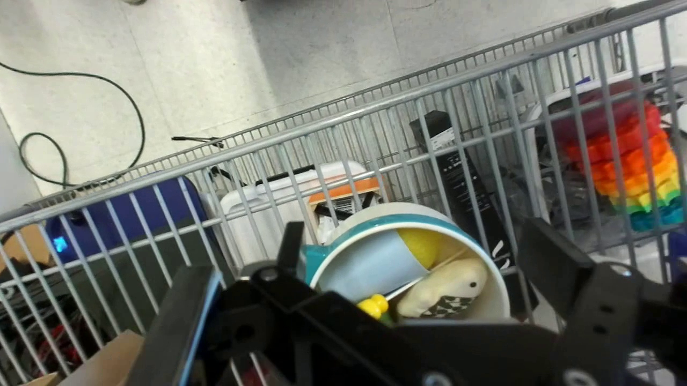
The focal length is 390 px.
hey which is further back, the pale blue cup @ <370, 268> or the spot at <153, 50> The farther one is the spot at <153, 50>.
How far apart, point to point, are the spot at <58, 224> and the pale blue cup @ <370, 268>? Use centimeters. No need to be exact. Around 70 cm, point to point.
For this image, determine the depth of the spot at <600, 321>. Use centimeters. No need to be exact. Approximately 9 cm.
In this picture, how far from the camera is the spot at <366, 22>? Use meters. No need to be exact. 0.94 m or so.
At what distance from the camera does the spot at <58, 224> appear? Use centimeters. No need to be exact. Roughly 71 cm.
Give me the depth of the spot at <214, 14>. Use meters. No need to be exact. It's 0.96 m away.
